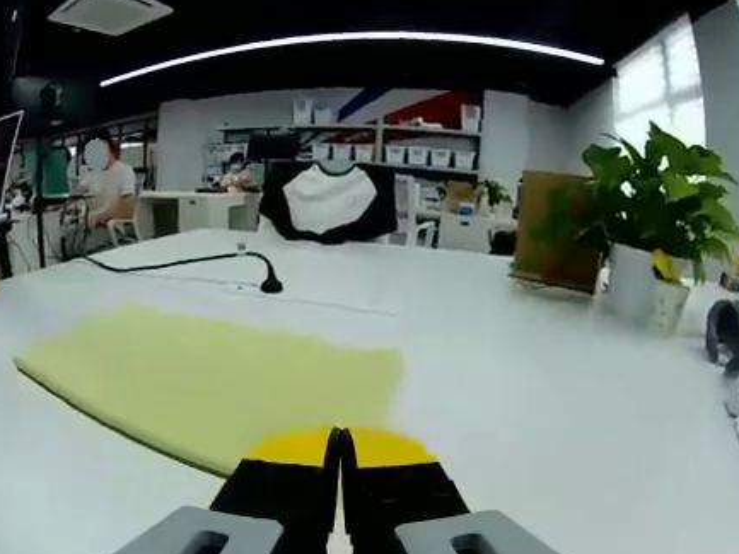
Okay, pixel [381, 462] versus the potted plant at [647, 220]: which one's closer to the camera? pixel [381, 462]
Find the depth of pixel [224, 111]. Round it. 521 cm
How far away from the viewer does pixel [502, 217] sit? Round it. 298 cm
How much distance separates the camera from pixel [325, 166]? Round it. 124 cm
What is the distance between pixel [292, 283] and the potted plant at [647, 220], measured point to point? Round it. 65 cm
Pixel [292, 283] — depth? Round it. 63 cm
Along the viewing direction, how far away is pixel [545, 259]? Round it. 76 cm
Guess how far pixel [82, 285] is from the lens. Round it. 48 cm
